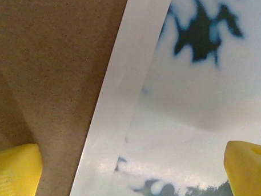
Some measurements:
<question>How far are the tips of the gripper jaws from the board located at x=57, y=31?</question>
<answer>About 58 millimetres.</answer>
